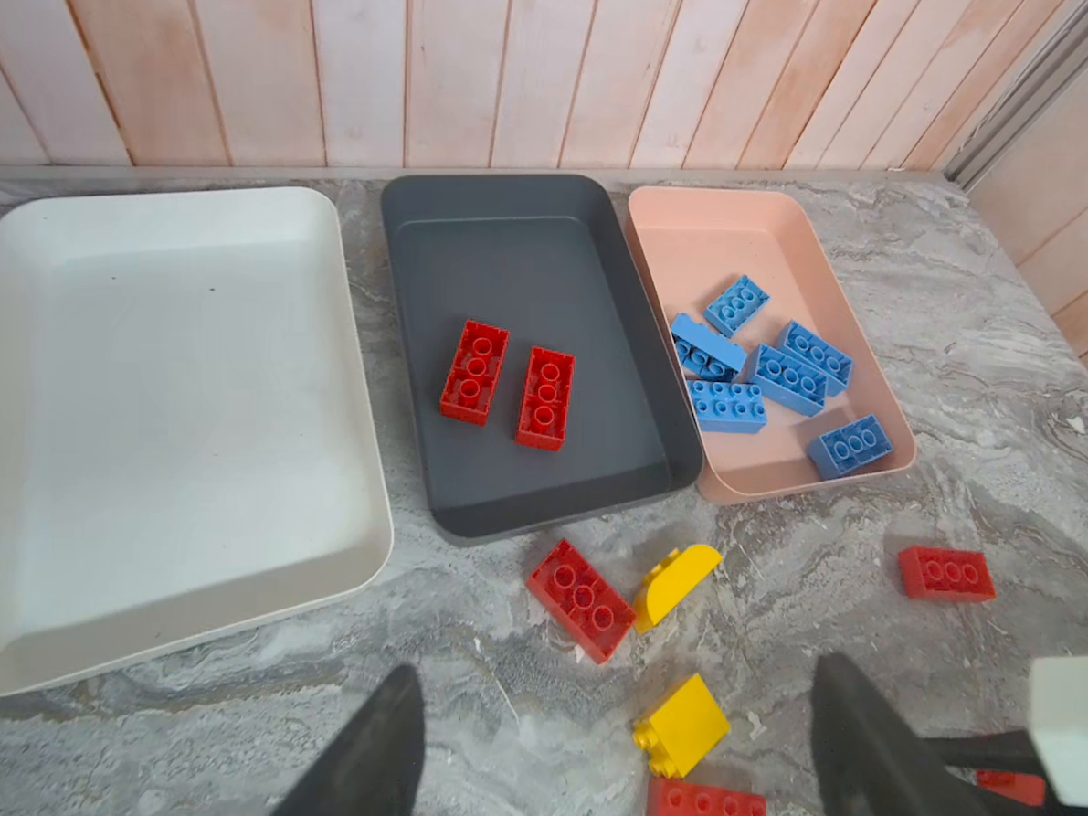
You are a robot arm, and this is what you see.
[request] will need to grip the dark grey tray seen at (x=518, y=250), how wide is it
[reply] 189mm
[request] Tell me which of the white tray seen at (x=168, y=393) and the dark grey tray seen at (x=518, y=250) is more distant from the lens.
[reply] The dark grey tray
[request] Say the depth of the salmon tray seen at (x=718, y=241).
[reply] 596mm
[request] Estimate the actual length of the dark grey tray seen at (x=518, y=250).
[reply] 265mm
